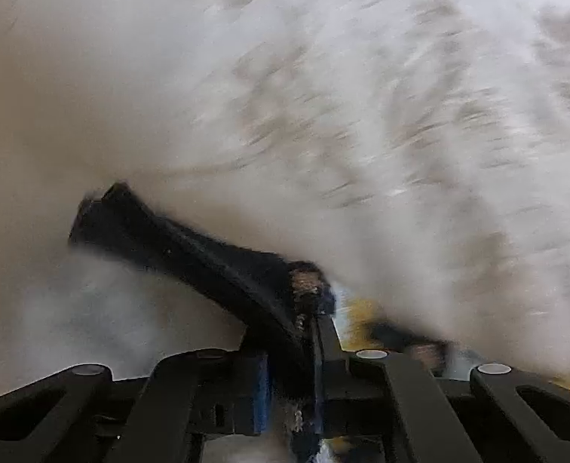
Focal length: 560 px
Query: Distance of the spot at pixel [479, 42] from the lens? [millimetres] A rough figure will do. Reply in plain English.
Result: 323 mm or so.
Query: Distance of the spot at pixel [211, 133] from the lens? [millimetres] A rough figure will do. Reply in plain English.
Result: 216 mm or so.
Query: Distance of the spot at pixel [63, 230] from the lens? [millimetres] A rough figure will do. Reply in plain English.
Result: 162 mm or so.
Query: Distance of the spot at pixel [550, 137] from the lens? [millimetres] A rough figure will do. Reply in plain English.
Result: 306 mm or so.
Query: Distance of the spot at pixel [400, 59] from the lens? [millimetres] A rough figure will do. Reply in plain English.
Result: 284 mm or so.
